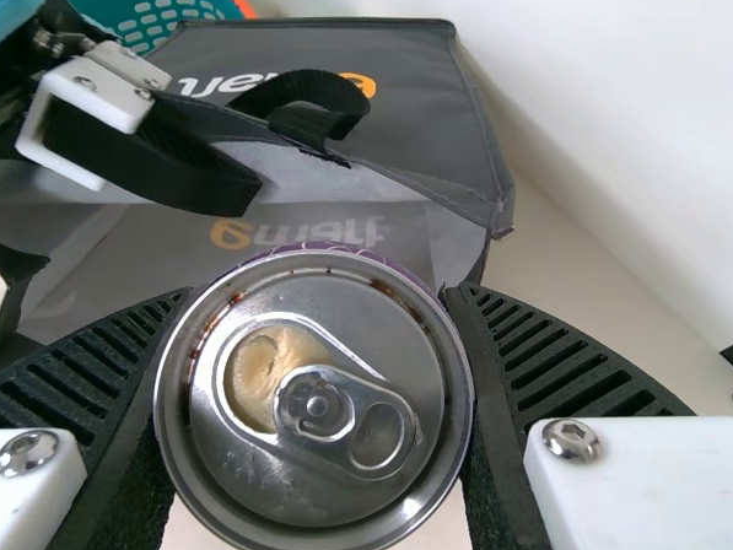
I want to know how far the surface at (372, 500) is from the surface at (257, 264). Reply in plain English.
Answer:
The Euclidean distance from the surface at (372, 500) to the surface at (257, 264) measures 46 mm.
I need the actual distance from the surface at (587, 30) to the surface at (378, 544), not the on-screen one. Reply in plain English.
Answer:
The 3D distance between the surface at (587, 30) and the surface at (378, 544) comes to 391 mm.
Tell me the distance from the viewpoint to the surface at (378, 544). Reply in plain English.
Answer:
The camera's distance to the surface at (378, 544) comes out to 82 mm.
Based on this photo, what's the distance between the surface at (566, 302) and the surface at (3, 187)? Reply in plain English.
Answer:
Taking depth into account, the surface at (566, 302) and the surface at (3, 187) are 433 mm apart.
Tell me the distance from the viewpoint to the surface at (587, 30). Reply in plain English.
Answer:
Along the camera's viewing axis, the surface at (587, 30) is 355 mm out.
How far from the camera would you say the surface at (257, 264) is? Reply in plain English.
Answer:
The surface at (257, 264) sits 88 mm from the camera.
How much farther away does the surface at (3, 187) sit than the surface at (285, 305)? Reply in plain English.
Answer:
The front-to-back separation from the surface at (285, 305) back to the surface at (3, 187) is 139 mm.
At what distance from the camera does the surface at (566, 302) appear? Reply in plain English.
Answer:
The picture puts the surface at (566, 302) at a depth of 453 mm.
